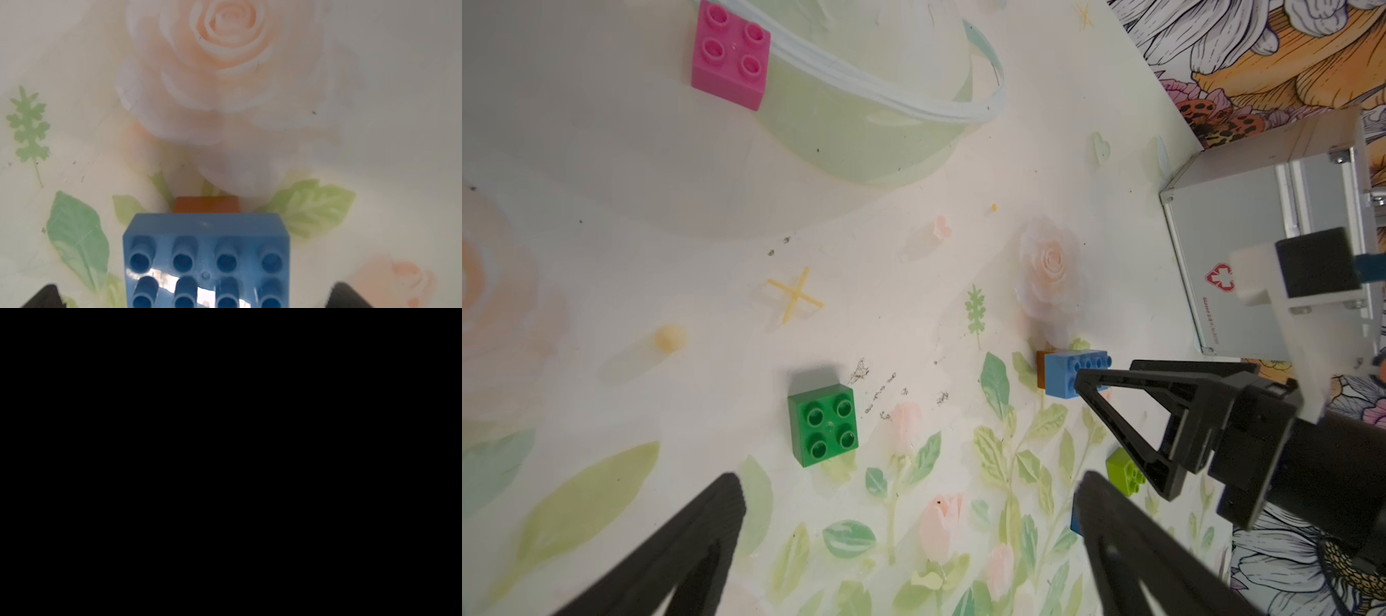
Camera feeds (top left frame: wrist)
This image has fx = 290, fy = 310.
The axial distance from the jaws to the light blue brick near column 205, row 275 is 0.013 metres.
